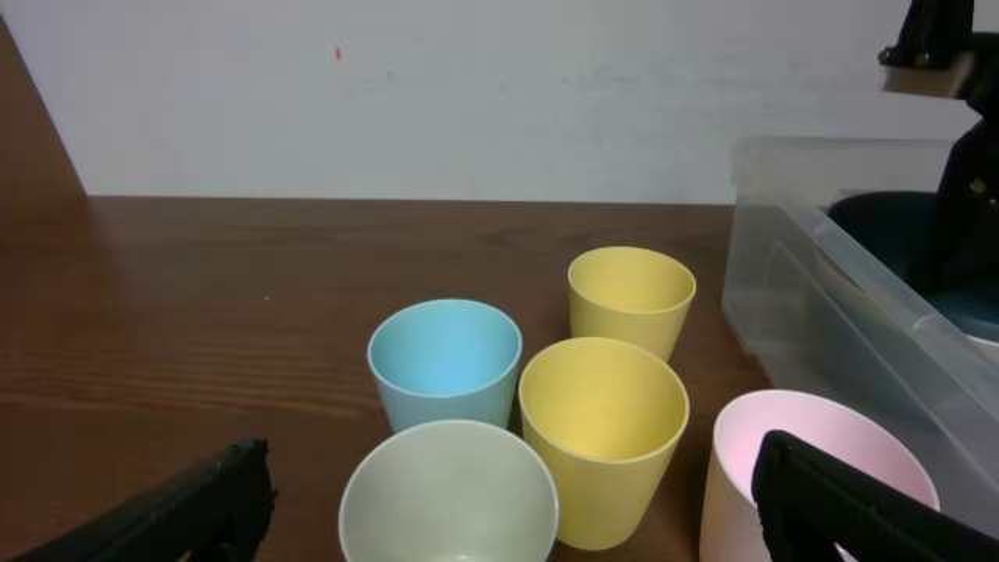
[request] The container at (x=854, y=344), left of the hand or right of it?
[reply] I'm going with right.
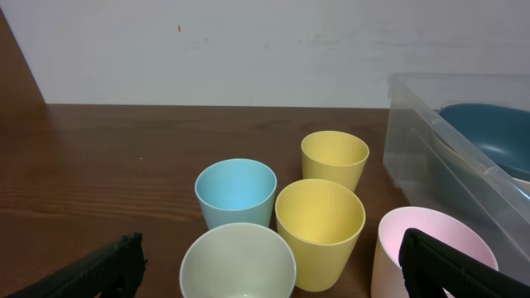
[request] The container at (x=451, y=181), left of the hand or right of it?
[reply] I'm going with right.
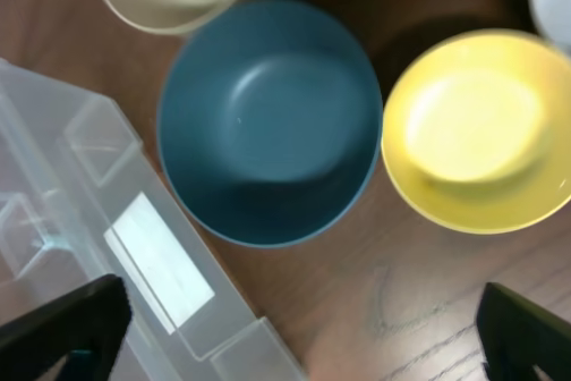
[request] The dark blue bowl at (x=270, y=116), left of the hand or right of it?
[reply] I'm going with left.
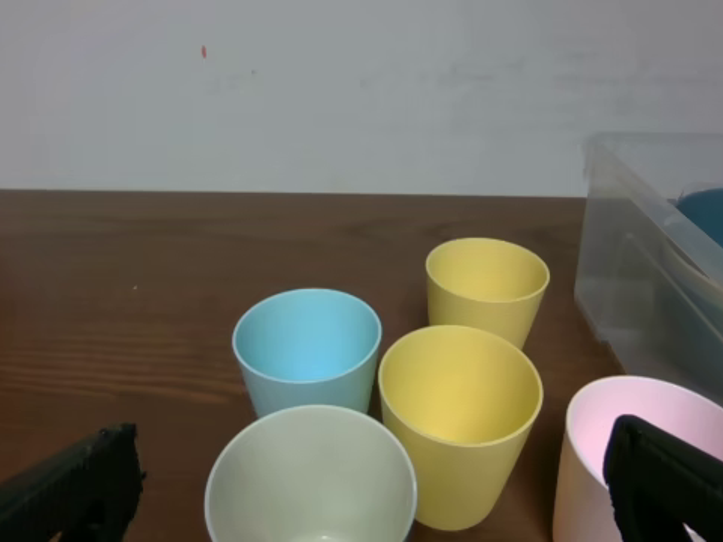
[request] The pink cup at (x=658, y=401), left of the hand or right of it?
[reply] I'm going with right.
